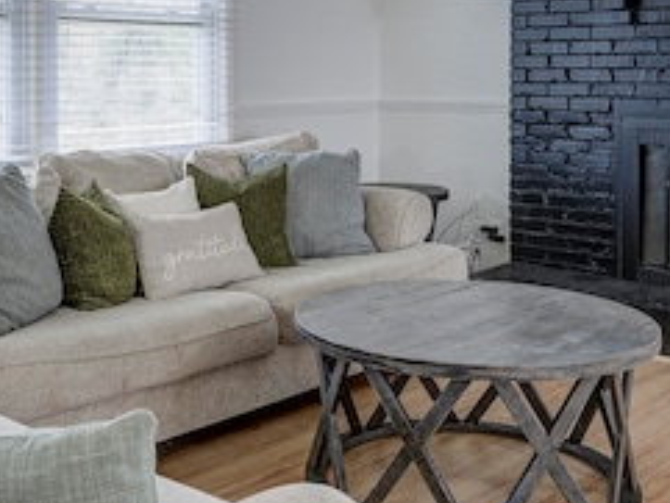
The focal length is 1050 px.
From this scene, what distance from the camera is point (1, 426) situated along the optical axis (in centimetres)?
212

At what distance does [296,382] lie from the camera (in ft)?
11.8

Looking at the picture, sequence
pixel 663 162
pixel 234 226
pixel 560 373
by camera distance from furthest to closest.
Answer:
pixel 663 162, pixel 234 226, pixel 560 373

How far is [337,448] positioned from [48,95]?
198 centimetres

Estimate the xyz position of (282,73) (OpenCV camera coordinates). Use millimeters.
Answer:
(-263, -878, 5092)

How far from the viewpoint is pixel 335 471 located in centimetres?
289

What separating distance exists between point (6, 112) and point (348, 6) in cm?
216

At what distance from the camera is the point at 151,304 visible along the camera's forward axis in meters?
3.25

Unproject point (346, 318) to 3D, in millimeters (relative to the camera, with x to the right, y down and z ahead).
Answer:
(25, 176, 2913)

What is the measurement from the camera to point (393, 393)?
2.74 meters

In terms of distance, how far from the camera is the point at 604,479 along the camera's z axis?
3.10 metres

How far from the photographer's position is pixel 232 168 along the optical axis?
13.4 feet

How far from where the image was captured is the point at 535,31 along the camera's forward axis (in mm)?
4966

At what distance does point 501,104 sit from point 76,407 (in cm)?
304

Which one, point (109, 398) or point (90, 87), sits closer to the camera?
point (109, 398)

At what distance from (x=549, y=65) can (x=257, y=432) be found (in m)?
2.43

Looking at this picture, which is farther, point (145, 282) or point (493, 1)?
point (493, 1)

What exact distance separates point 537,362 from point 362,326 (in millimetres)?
491

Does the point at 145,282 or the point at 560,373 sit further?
the point at 145,282

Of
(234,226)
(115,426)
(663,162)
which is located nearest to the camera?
(115,426)

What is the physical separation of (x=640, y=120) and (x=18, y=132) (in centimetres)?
269

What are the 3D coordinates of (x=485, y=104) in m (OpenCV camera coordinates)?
(0.75, -0.75, 5.31)

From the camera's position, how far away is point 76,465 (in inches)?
45.6
